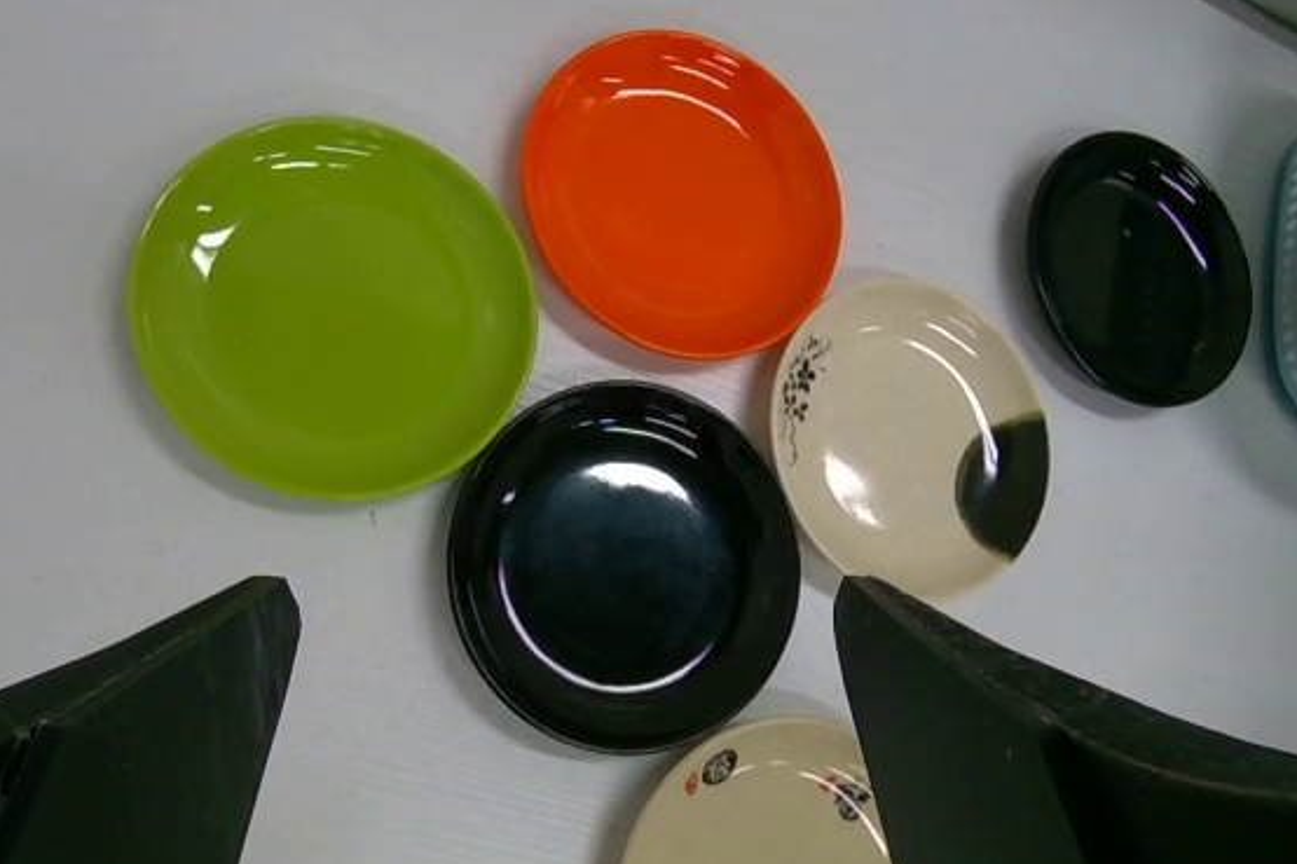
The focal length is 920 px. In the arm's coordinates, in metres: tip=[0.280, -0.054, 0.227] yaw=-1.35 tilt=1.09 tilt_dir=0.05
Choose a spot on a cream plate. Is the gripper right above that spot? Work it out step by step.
Cream plate: pixel (909, 429)
Going straight down, the gripper lands at: (411, 631)
Gap right in the picture ≈ 0.229 m
Gap up in the picture ≈ 0.095 m
Picture right, in the arm's axes = (cos(yaw), sin(yaw)) = (cos(-1.35), sin(-1.35)) = (0.219, -0.976)
Picture up, in the arm's axes = (-sin(yaw), cos(yaw)) = (0.976, 0.219)
Move = gap right * picture right + gap up * picture up = 0.229 * (0.219, -0.976) + 0.095 * (0.976, 0.219) = (0.143, -0.203) m
New position = tip + move = (0.280, -0.054) + (0.143, -0.203) = (0.423, -0.257) m
Distance to move = sqrt(0.143^2 + (-0.203)^2) = 0.248 m
Lined up (within 0.02 m)? 0.248 >= 0.02, so no
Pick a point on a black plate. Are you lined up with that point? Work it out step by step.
Black plate: pixel (623, 546)
Going straight down, the gripper lands at: (411, 631)
Gap right in the picture ≈ 0.085 m
Gap up in the picture ≈ 0.034 m
Picture right, in the arm's axes = (cos(yaw), sin(yaw)) = (cos(-1.35), sin(-1.35)) = (0.219, -0.976)
Picture up, in the arm's axes = (-sin(yaw), cos(yaw)) = (0.976, 0.219)
Move = gap right * picture right + gap up * picture up = 0.085 * (0.219, -0.976) + 0.034 * (0.976, 0.219) = (0.052, -0.076) m
New position = tip + move = (0.280, -0.054) + (0.052, -0.076) = (0.332, -0.130) m
Distance to move = sqrt(0.052^2 + (-0.076)^2) = 0.092 m
Lined up (within 0.02 m)? 0.092 >= 0.02, so no
